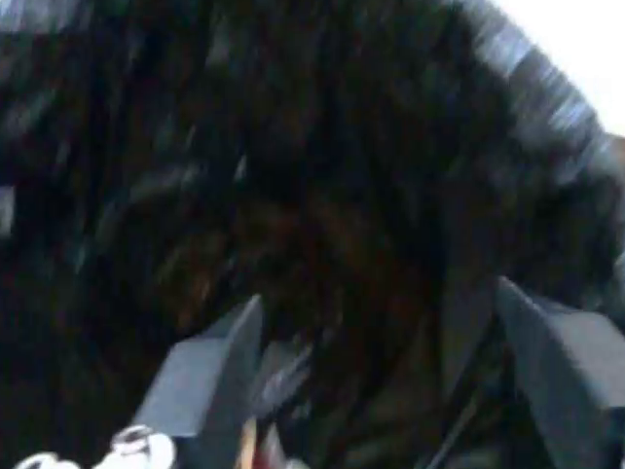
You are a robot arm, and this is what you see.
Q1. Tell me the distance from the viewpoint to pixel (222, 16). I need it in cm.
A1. Around 20.3 cm.

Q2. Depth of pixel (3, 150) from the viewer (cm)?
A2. Around 18.6 cm.

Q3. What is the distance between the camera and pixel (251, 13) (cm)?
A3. Around 20.1 cm.

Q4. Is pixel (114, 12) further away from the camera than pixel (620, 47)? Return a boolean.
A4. False

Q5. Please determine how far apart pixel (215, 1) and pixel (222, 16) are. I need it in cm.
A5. Around 0.5 cm.

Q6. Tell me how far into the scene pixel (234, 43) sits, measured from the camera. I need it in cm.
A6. Around 21.0 cm.

